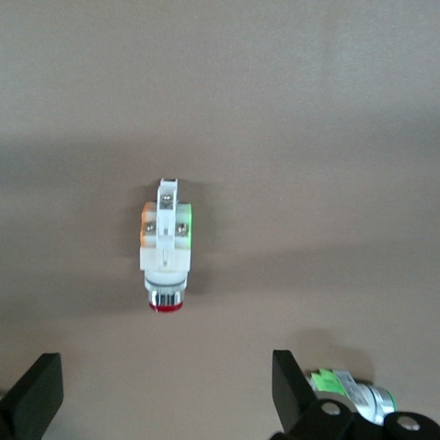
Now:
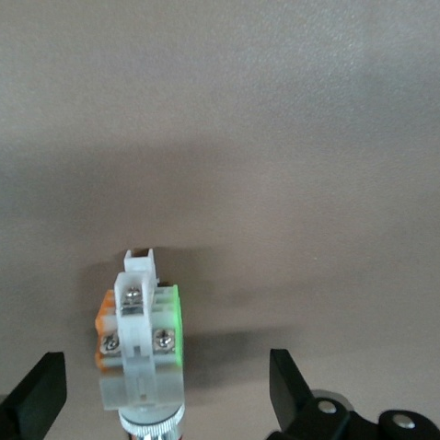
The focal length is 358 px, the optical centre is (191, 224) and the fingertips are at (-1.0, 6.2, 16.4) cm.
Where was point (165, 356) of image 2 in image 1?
[181, 238]
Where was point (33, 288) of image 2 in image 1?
[97, 199]
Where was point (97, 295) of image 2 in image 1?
[139, 205]
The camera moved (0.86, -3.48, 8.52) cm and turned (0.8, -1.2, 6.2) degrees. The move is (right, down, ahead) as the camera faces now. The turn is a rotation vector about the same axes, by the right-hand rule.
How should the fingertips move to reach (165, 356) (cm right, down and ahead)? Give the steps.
Match in image 1: (181, 238)
Lens distortion: small
Without the rotation = (181, 238) rotated by (-0.8, 1.2, -6.2) degrees = (190, 244)
Parallax in y = 244 - 356 = -112 px
Pixels from centre = 244 - 224 = 20 px
Depth = (focal length * move down - pixels from centre * move ahead) / parallax = (358 * (-3.48) - 20 * 8.52) / (-112) = (-1245.84 - 170.4) / (-112) = -1416.24 / (-112) = 12.6 cm
Right of the camera = (x - centre x) * depth / focal length = (165 - 191) * 12.6 / 358 = -0.9 cm
Down from the camera = (y - centre y) * depth / focal length = (356 - 224) * 12.6 / 358 = 4.6 cm
From the fingertips = (right, down, depth) - fingertips = (-0.9, 4.6, 12.6) - (-1.0, 6.2, 16.4) = (0.1, -1.6, -3.8) cm
Between the fingers? no
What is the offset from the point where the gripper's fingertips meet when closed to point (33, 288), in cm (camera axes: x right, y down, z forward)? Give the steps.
Match in image 1: (97, 199)
Lens distortion: small
Without the rotation = (97, 199) rotated by (-0.8, 1.2, -6.2) degrees = (103, 214)
Parallax in y = 214 - 288 = -74 px
Pixels from centre = 214 - 224 = -10 px
Depth = (focal length * move down - pixels from centre * move ahead) / parallax = (358 * (-3.48) - (-10) * 8.52) / (-74) = (-1245.84 - (-85.2)) / (-74) = -1160.64 / (-74) = 15.7 cm
Right of the camera = (x - centre x) * depth / focal length = (33 - 191) * 15.7 / 358 = -6.9 cm
Down from the camera = (y - centre y) * depth / focal length = (288 - 224) * 15.7 / 358 = 2.8 cm
From the fingertips = (right, down, depth) - fingertips = (-6.9, 2.8, 15.7) - (-1.0, 6.2, 16.4) = (-5.9, -3.4, -0.7) cm
Between the fingers? no
